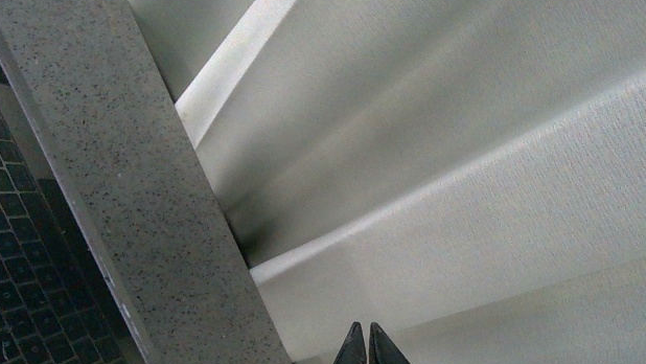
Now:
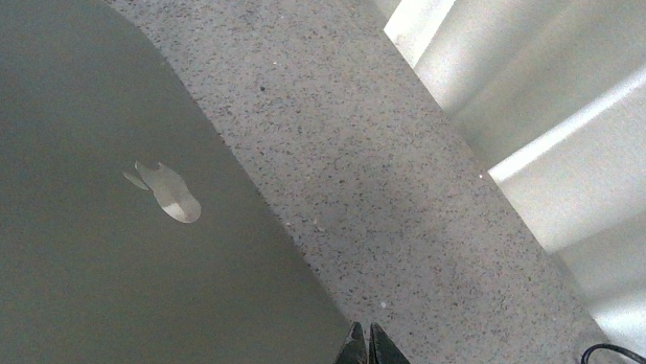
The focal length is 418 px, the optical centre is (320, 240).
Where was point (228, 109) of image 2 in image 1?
out of view
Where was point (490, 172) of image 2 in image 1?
[251, 271]
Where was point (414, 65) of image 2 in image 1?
[196, 146]
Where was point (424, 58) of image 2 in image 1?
[206, 140]
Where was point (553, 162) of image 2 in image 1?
[296, 280]
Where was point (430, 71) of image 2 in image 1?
[209, 157]
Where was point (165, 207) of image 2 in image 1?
out of view
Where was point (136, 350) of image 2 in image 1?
out of view
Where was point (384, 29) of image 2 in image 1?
[174, 101]
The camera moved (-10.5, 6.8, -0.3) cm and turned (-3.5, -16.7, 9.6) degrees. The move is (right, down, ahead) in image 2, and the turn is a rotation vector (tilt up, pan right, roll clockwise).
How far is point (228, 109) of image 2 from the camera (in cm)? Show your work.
Match in image 1: out of view, so can't triangulate
Estimated depth ≈ 30.0 cm
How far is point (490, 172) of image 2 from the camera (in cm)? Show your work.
Match in image 1: (251, 271)
Lens distortion: small
Corrected for the turn = (251, 271) rotated by (3.5, 16.7, -9.6) degrees = (377, 246)
Disparity in x = 377 - 490 = -113 px
Pixels from centre = 377 - 320 = 57 px
Depth = (focal length · move right - pixels from centre · move ahead) / disparity = (418 · (-10.5) - 57 · (-0.3)) / (-113) = (-4389 - (-17.1)) / (-113) = -4371.9 / (-113) = 38.7 cm
